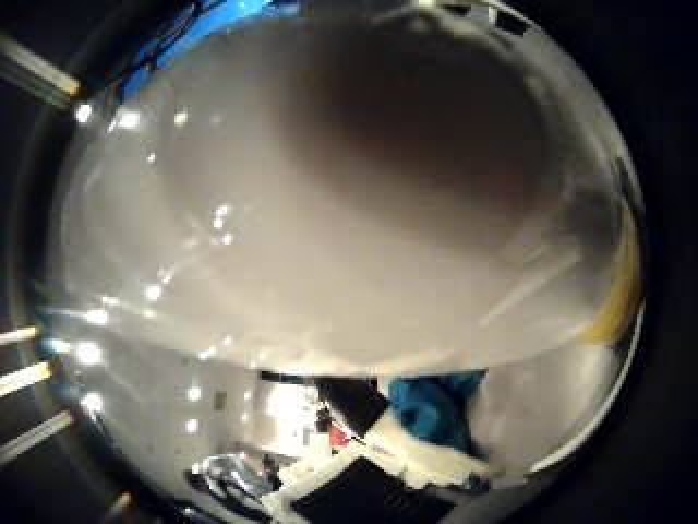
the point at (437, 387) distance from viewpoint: 17.1 cm
